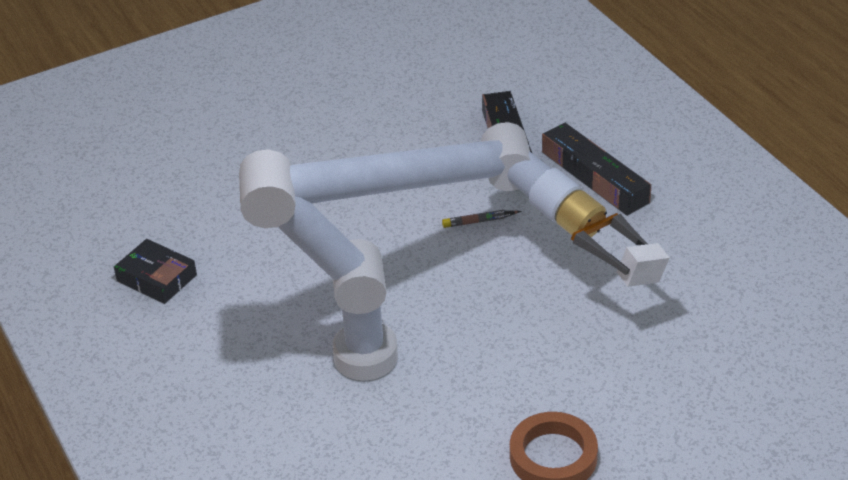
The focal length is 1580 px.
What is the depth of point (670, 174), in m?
2.386
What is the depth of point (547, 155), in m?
2.428
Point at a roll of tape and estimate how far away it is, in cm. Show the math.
Position in the image: (557, 427)
Endpoints: (510, 446), (597, 446)
Apparent size = 597 − 510 = 87 px
Actual size ≈ 10.8 cm
Depth = focal length × actual size ÷ apparent size = 1580 × 10.8 ÷ 87 = 196.1 cm
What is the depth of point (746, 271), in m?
2.219
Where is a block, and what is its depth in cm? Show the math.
Position in the image: (644, 264)
Endpoints: (640, 245), (646, 283)
Apparent size = √((646 − 640)² + (283 − 245)²) = 38 px
Actual size ≈ 5.2 cm
Depth = focal length × actual size ÷ apparent size = 1580 × 5.2 ÷ 38 = 216.2 cm
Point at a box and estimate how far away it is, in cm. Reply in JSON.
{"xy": [596, 168], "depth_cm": 234.5}
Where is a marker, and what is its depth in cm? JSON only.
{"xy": [477, 218], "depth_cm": 231.2}
